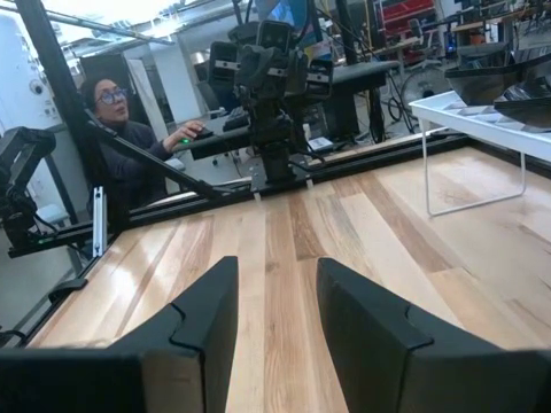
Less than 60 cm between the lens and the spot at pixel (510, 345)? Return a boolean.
true
